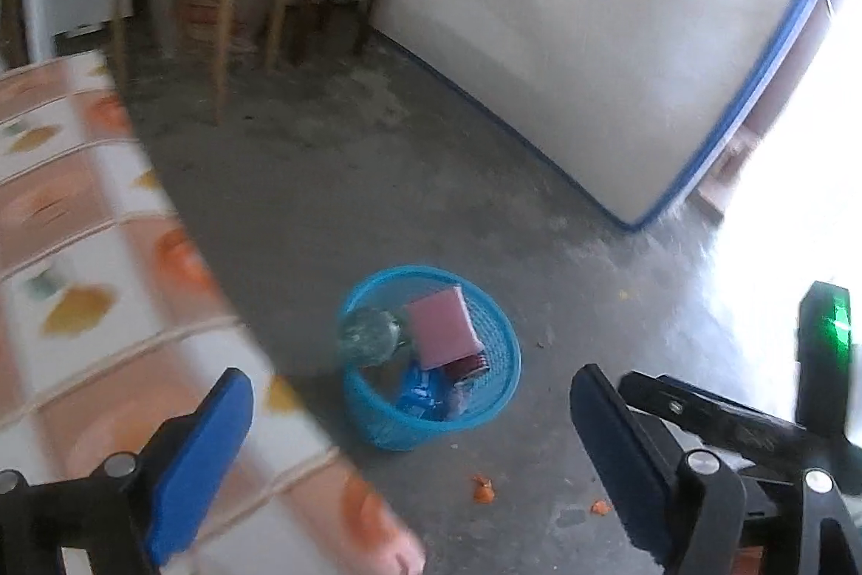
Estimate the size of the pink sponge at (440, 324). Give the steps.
Actual size ~ 9.6 cm
Opposite edges: (430, 295), (453, 359)
Apparent size = sqrt((453 - 430)**2 + (359 - 295)**2) = 68 px
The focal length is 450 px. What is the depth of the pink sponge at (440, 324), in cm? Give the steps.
Depth = focal length * actual size / apparent size = 450 * 9.6 / 68 = 63.5 cm
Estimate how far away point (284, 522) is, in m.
0.175
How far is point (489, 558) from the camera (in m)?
0.591
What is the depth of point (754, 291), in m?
1.340
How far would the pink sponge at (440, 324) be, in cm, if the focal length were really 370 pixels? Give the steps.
Depth = focal length * actual size / apparent size = 370 * 9.6 / 68 = 52.2 cm
